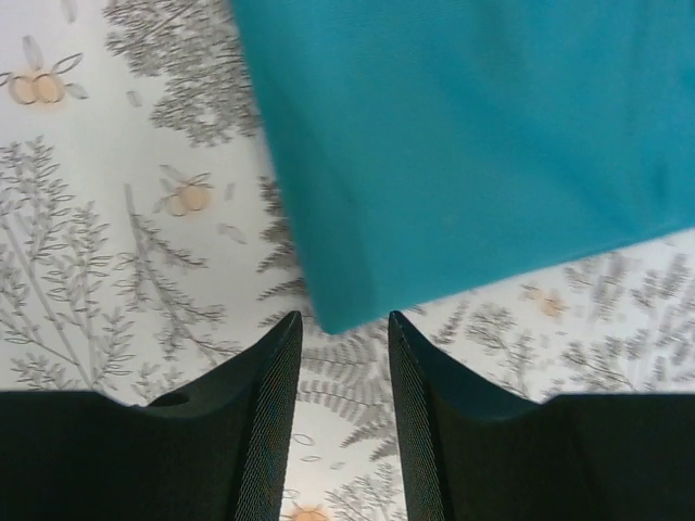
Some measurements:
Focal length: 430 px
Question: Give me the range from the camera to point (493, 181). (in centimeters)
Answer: Maybe 18.5 cm.

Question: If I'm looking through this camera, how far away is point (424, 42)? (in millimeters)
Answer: Point (424, 42) sits about 162 mm away.

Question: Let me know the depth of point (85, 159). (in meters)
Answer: I'd estimate 0.158 m.

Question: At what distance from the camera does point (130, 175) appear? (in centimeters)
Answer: I'd estimate 16.3 cm.

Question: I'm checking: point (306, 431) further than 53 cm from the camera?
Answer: No.

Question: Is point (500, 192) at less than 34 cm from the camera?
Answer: Yes.

